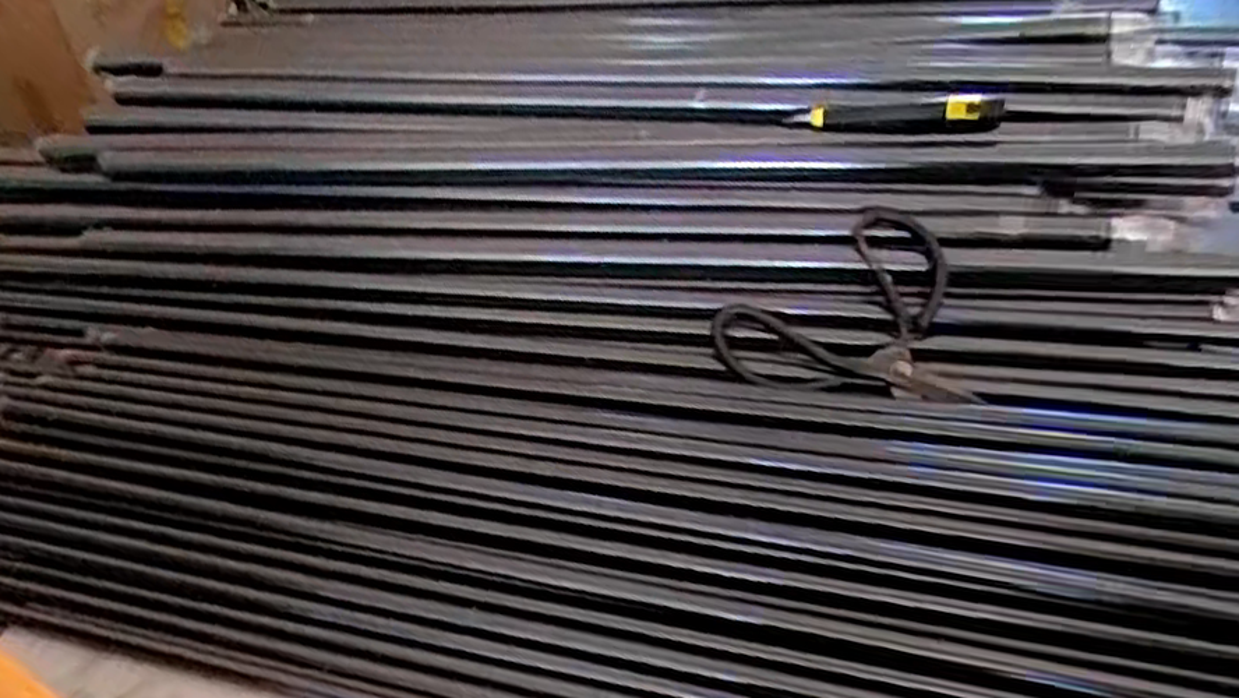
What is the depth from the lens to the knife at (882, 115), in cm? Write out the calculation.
Edges: (788, 116), (1004, 115)
Physical span across the view ≈ 16.1 cm
Span in pixels = sqrt((1004 - 788)^2 + (116 - 115)^2) = 216 px
Focal length ≈ 940 px
Distance = focal length * physical span / span in pixels = 940 * 16.1 / 216 = 70.1 cm
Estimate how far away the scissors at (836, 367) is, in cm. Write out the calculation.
Edges: (711, 321), (984, 402)
Physical span across the view ≈ 18.8 cm
Span in pixels = sqrt((984 - 711)^2 + (402 - 321)^2) = 285 px
Distance = focal length * physical span / span in pixels = 940 * 18.8 / 285 = 62.0 cm
